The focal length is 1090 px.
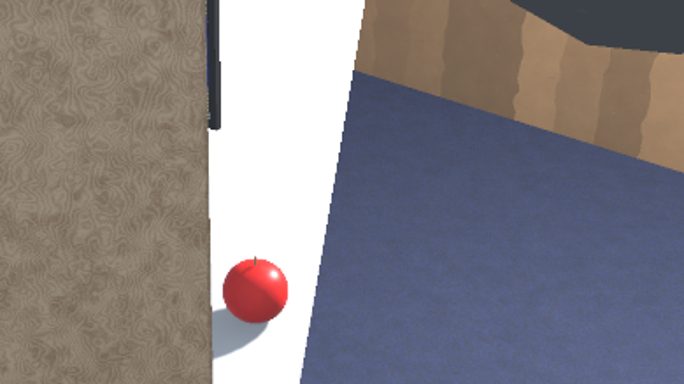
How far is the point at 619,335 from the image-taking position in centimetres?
261.0

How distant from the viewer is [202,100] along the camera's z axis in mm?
655

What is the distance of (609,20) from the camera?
238 mm

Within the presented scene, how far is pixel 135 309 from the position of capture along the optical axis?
718 mm

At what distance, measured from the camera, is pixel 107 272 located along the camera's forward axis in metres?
0.699

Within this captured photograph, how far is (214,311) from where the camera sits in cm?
102.9

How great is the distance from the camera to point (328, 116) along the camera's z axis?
140.3cm

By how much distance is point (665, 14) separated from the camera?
235 millimetres
